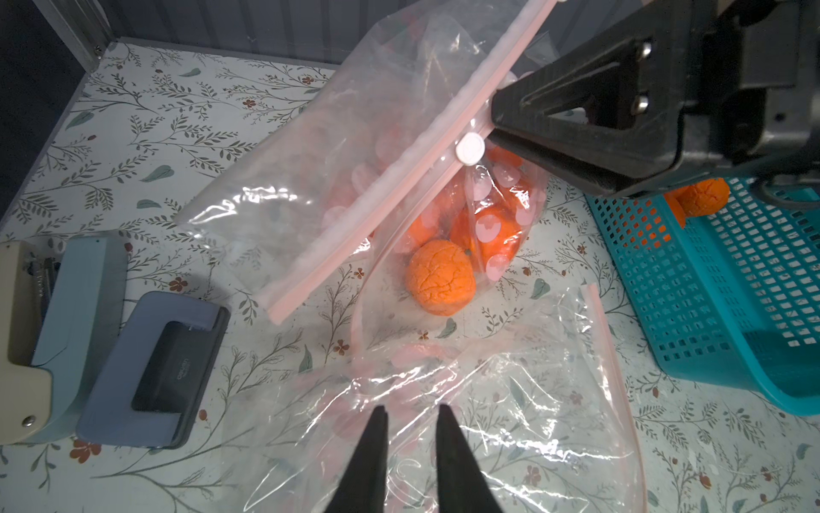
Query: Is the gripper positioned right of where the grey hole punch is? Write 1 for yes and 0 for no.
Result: 1
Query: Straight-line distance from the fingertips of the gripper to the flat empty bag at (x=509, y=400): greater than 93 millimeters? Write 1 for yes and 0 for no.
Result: 1
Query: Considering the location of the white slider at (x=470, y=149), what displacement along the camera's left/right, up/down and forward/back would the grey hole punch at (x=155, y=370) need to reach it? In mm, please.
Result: 231 millimeters to the right, 133 millimeters up, 87 millimeters back.
